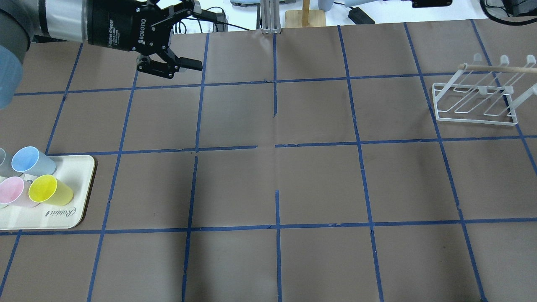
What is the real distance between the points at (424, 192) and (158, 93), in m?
0.87
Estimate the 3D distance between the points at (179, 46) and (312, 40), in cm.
48.6
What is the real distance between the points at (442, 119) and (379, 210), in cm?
35.3
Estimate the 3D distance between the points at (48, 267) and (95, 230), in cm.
14.1
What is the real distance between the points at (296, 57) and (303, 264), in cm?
67.7
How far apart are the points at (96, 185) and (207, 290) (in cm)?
45.2
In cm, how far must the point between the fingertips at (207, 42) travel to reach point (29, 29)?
23.2
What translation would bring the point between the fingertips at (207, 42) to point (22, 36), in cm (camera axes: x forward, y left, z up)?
-14.5, 18.5, -4.6
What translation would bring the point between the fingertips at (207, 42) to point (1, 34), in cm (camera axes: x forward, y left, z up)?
-17.4, 18.3, -5.5
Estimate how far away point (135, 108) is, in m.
0.97
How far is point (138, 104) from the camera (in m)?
0.98
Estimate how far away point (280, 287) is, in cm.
72.1
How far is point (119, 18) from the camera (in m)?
0.39
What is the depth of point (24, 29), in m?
0.35
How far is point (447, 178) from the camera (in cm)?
81.4
